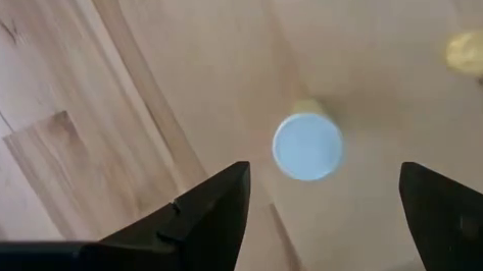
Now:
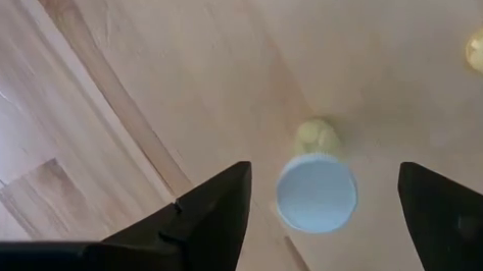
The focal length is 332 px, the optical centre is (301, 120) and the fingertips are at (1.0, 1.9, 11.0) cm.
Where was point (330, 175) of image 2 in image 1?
[320, 130]
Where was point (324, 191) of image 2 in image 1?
[315, 143]
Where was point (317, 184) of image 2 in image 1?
[309, 137]
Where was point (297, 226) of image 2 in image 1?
[289, 170]
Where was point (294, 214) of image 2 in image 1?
[287, 160]
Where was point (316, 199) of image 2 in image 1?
[307, 149]
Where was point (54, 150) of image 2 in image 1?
[66, 102]
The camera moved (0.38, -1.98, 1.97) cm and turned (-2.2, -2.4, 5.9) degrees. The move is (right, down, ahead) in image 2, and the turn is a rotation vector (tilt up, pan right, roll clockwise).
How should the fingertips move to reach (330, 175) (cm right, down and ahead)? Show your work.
In image 1: (320, 130)
Lens distortion: small
With the camera's turn undone = (320, 130) rotated by (2.2, 2.4, -5.9) degrees = (334, 115)
Disparity in y = 115 − 175 = -60 px
Pixels from centre = 115 − 120 = -5 px
Depth = (focal length × move down − pixels from centre × move ahead) / disparity = (332 × (-1.98) − (-5) × 1.97) / (-60) = (-657.36 − (-9.85)) / (-60) = -647.51 / (-60) = 10.8 cm
Right of the camera = (x − centre x) × depth / focal length = (330 − 301) × 10.8 / 332 = 0.9 cm
Down from the camera = (y − centre y) × depth / focal length = (175 − 120) × 10.8 / 332 = 1.8 cm
From the fingertips = (right, down, depth) − fingertips = (0.9, 1.8, 10.8) − (1.0, 1.9, 11.0) = (-0.1, -0.1, -0.2) cm
Between the fingers? yes
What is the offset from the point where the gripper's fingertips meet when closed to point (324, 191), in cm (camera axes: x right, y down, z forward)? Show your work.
In image 1: (315, 143)
Lens distortion: small
With the camera's turn undone = (315, 143) rotated by (2.2, 2.4, -5.9) degrees = (331, 128)
Disparity in y = 128 − 191 = -63 px
Pixels from centre = 128 − 120 = 8 px
Depth = (focal length × move down − pixels from centre × move ahead) / disparity = (332 × (-1.98) − 8 × 1.97) / (-63) = (-657.36 − 15.76) / (-63) = -673.12 / (-63) = 10.7 cm
Right of the camera = (x − centre x) × depth / focal length = (324 − 301) × 10.7 / 332 = 0.7 cm
Down from the camera = (y − centre y) × depth / focal length = (191 − 120) × 10.7 / 332 = 2.3 cm
From the fingertips = (right, down, depth) − fingertips = (0.7, 2.3, 10.7) − (1.0, 1.9, 11.0) = (-0.3, 0.4, -0.3) cm
Between the fingers? yes
